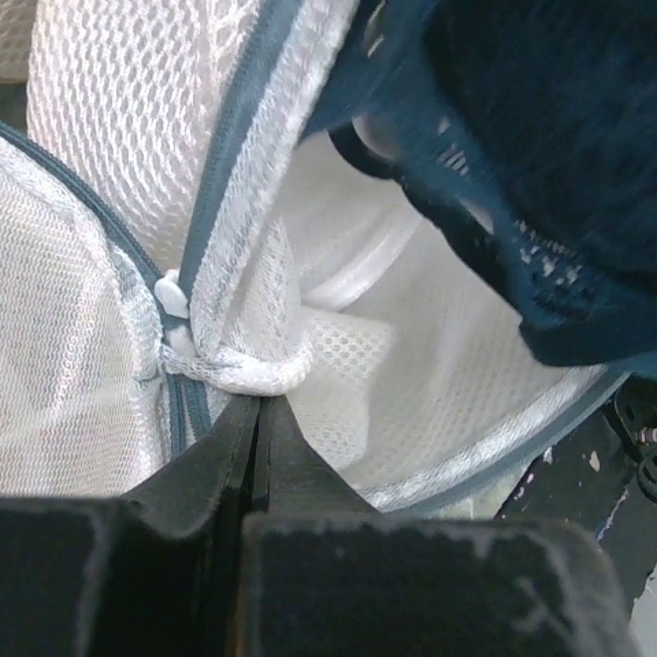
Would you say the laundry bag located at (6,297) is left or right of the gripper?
Left.
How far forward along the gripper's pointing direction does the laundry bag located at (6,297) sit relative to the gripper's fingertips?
17 millimetres.
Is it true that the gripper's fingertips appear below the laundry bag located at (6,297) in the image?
Yes.
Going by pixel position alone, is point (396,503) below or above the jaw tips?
Below.
